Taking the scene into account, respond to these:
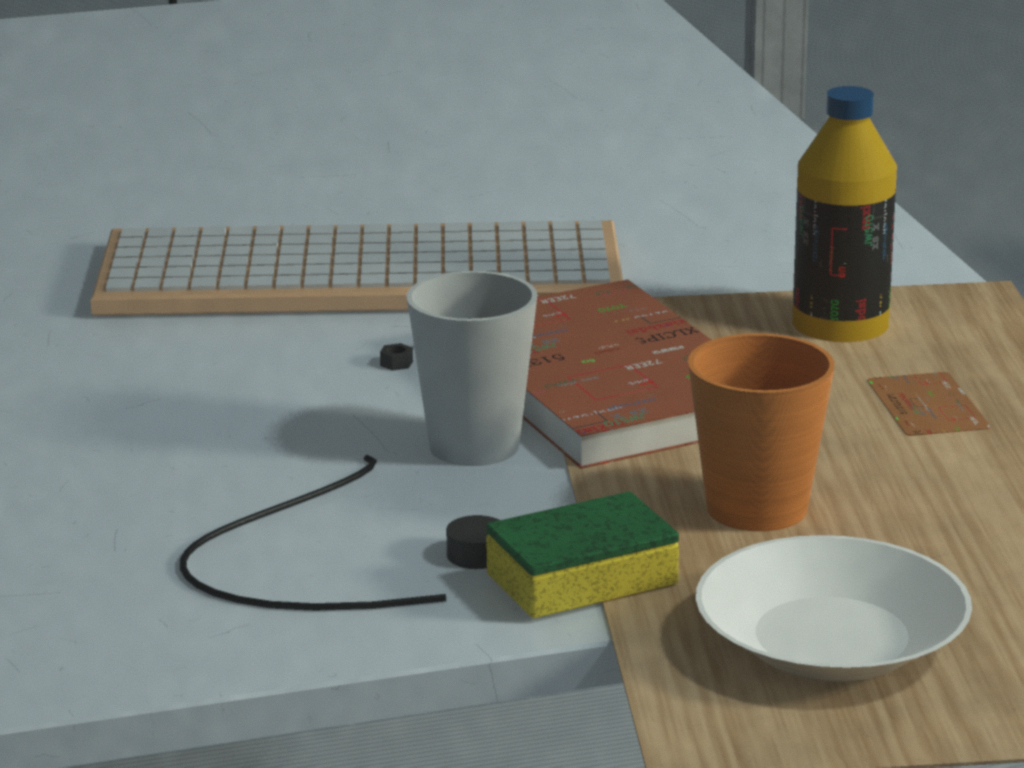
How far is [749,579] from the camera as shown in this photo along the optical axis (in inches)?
59.80

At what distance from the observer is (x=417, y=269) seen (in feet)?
6.312

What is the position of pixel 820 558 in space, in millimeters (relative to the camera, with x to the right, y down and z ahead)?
(168, 95, 1536)

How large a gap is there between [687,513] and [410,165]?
0.623 m

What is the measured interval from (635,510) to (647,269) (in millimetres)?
441

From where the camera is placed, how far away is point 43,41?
2467mm

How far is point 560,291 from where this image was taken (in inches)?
74.72

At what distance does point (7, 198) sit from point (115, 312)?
258mm

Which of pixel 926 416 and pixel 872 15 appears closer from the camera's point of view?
pixel 926 416

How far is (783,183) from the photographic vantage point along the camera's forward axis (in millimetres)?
2126

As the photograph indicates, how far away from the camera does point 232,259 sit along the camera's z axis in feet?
6.377

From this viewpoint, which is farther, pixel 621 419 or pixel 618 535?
pixel 621 419

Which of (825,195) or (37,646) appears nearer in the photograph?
(37,646)

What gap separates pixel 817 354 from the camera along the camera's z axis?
1608mm

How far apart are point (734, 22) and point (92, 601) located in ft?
12.521

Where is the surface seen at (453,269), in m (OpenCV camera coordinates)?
(-0.040, -0.078, 1.923)

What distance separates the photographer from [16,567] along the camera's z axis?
5.169 feet
